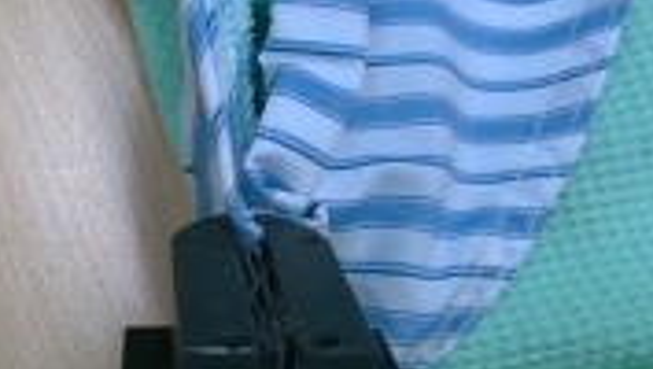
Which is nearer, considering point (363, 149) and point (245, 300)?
point (245, 300)

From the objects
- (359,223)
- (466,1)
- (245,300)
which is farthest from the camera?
(466,1)

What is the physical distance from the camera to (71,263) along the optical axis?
0.118 meters

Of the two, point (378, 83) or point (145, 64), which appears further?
point (145, 64)

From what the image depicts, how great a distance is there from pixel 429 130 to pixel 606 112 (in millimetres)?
40

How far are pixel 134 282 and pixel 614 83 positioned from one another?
8.5cm

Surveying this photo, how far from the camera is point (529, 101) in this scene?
0.411 feet

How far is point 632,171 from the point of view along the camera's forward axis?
0.145 m

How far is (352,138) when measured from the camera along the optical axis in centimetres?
10.9

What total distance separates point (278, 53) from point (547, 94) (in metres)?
0.047

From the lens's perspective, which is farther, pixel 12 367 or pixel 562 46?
pixel 562 46

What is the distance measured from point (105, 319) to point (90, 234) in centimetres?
1.4

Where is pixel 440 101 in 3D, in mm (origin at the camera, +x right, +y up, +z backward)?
(15, 11, -116)

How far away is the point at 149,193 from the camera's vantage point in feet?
0.416

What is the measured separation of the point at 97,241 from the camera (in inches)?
4.76

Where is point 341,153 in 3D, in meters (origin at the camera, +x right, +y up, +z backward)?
(0.001, 0.004, -0.108)

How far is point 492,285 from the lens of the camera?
0.365 feet

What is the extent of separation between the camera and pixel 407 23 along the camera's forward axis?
0.389ft

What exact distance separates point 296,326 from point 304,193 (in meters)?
0.026

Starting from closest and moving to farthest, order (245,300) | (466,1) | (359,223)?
1. (245,300)
2. (359,223)
3. (466,1)

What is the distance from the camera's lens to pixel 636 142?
146 millimetres

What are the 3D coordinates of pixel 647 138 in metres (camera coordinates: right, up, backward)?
(0.052, 0.007, -0.147)

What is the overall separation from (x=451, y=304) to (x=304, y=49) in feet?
0.125
